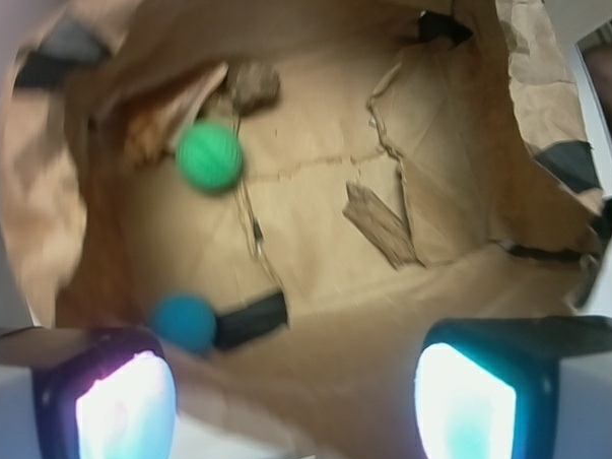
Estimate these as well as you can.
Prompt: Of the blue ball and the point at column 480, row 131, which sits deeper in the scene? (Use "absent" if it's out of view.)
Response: point at column 480, row 131

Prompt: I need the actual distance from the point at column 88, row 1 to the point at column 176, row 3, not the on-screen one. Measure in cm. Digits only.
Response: 5.2

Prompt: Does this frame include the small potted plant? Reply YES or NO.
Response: NO

